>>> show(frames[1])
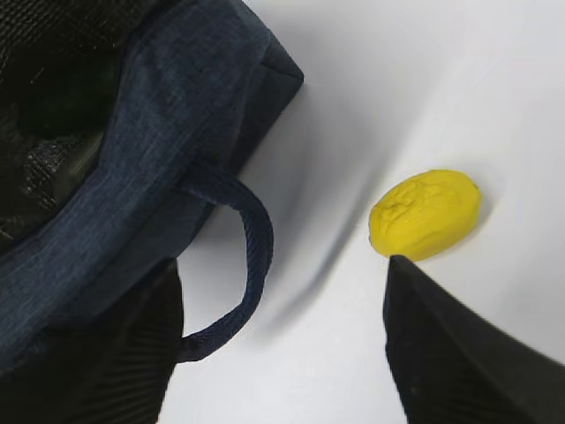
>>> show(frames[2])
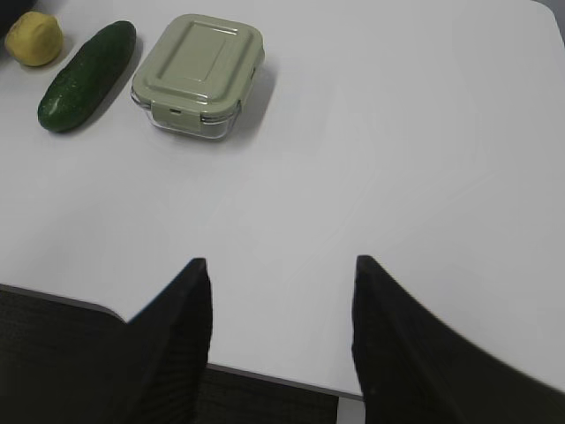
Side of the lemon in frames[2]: left.
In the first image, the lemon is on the right.
